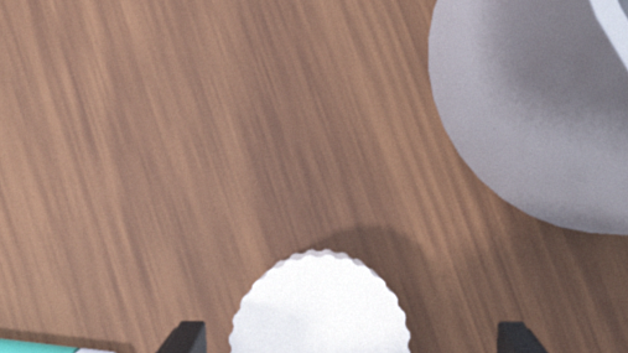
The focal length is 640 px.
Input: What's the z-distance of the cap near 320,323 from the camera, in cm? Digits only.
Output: 13.4
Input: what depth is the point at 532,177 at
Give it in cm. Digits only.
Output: 12.6
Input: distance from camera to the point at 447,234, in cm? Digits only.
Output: 16.0
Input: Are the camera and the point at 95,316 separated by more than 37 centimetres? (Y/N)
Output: N
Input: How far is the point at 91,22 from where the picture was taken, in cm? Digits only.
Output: 16.5
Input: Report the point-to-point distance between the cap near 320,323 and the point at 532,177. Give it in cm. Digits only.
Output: 5.3
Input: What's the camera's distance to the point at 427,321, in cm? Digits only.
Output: 15.9
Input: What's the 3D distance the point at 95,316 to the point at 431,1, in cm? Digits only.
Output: 11.5
